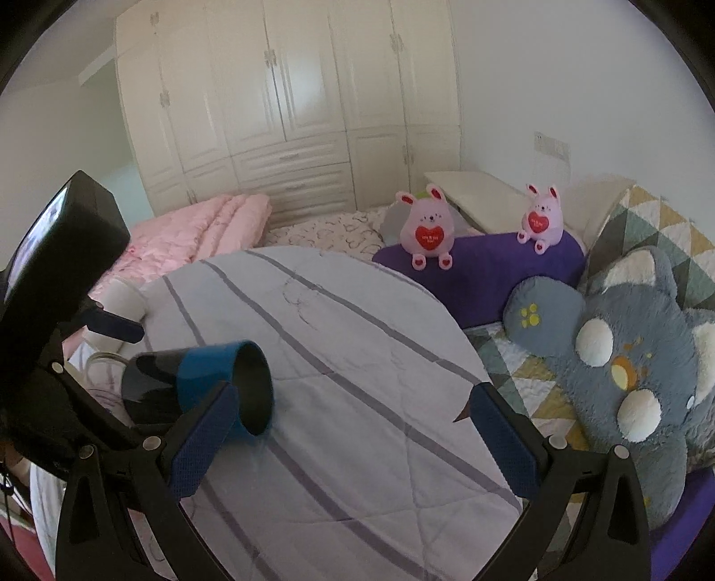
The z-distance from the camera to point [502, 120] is 1027 mm.
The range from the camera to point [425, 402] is 174 mm.
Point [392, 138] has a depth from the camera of 1564 mm.
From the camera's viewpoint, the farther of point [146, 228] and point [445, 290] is point [146, 228].
